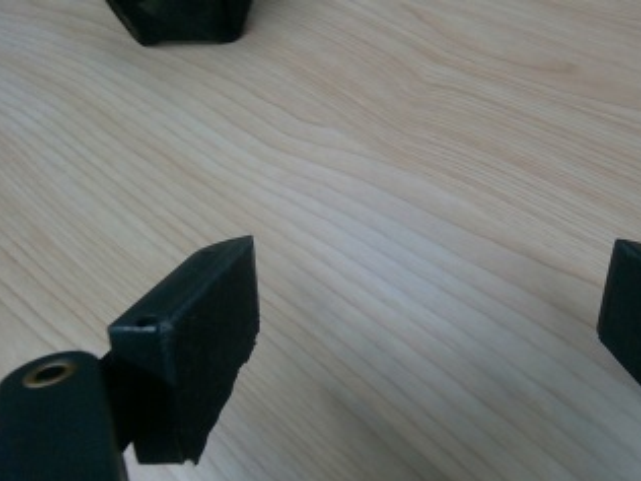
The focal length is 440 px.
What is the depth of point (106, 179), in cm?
17.4
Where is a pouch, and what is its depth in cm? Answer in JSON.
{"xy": [185, 23], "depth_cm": 21.5}
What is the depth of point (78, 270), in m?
0.150
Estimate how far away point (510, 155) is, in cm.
17.0
